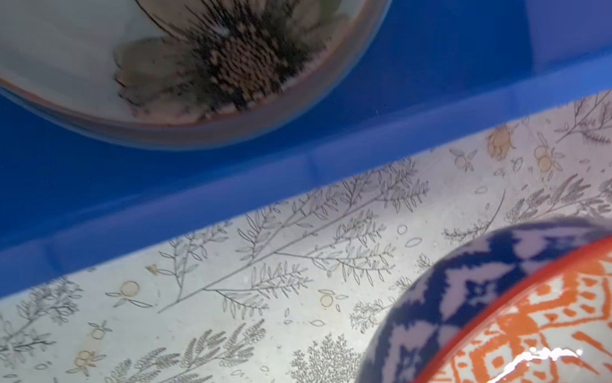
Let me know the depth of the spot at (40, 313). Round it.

21 cm

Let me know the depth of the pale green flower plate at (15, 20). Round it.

16 cm

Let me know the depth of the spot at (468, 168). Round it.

23 cm

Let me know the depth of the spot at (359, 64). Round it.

21 cm

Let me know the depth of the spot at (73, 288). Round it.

21 cm

